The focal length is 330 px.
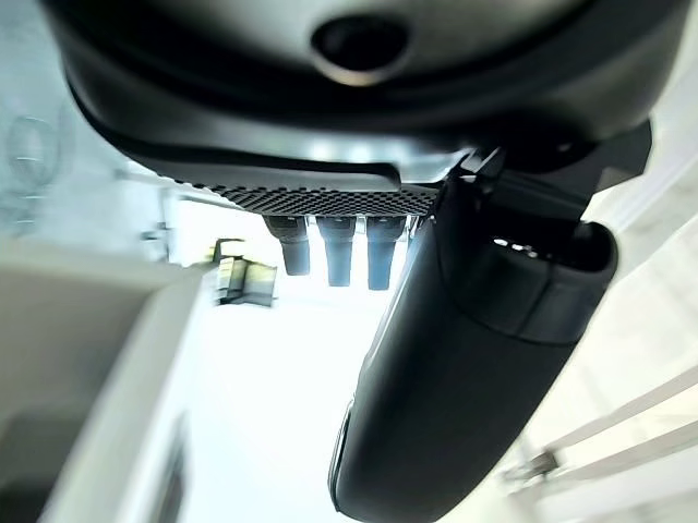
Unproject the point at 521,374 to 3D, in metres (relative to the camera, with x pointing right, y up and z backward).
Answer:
(0.032, -0.020, -0.066)

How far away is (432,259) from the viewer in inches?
2.57

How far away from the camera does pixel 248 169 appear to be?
63 millimetres

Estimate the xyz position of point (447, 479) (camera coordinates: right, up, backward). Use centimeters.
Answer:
(2.2, -5.4, -8.7)

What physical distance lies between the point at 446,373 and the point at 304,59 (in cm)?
6.1

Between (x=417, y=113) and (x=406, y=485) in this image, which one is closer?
(x=417, y=113)

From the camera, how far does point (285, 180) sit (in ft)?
0.223

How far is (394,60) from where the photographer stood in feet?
0.151

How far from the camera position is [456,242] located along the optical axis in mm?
61

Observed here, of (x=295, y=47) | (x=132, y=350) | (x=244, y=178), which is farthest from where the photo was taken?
(x=132, y=350)

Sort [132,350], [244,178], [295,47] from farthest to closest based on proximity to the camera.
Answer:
[132,350]
[244,178]
[295,47]

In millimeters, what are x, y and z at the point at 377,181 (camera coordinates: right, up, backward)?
(3, 19, -67)

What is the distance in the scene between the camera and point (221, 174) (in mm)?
65

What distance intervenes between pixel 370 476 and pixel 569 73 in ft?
0.322

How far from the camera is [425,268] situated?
66mm

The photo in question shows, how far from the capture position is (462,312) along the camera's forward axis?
0.204ft

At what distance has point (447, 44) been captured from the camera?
1.74 inches

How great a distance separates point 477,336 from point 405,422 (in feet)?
0.098

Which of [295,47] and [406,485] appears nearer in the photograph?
[295,47]

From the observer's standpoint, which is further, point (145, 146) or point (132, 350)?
point (132, 350)

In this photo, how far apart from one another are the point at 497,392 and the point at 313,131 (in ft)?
0.205

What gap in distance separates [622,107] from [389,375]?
0.209 ft
